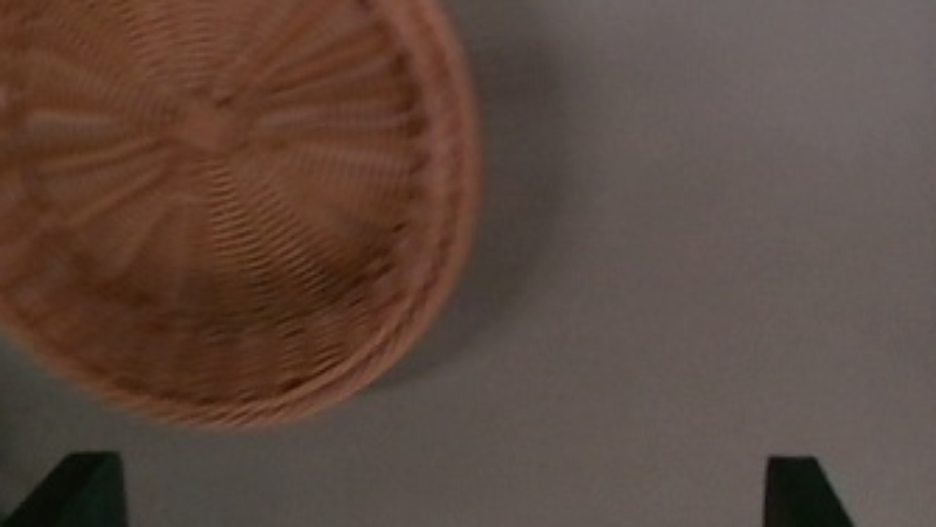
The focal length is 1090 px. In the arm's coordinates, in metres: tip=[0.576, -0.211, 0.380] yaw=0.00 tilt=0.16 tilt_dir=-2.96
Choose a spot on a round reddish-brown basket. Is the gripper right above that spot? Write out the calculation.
Round reddish-brown basket: at (194, 107)
Spot straight below the gripper: (626, 81)
Error right in the image ≈ -0.218 m
Error up in the image ≈ -0.015 m
Image right, in the arm's axes = (cos(yaw), sin(yaw)) = (cos(0.00), sin(0.00)) = (1.000, 0.000)
Image up, in the arm's axes = (-sin(yaw), cos(yaw)) = (0.000, 1.000)
Move = error right * image right + error up * image up = -0.218 * (1.000, 0.000) + (-0.015) * (0.000, 1.000) = (-0.218, -0.015) m
Goal = tip + move = (0.576, -0.211) + (-0.218, -0.015) = (0.358, -0.226) m
Distance to move = sqrt((-0.218)^2 + (-0.015)^2) = 0.219 m
Lined up (within 0.02 m)? 0.219 >= 0.02, so no
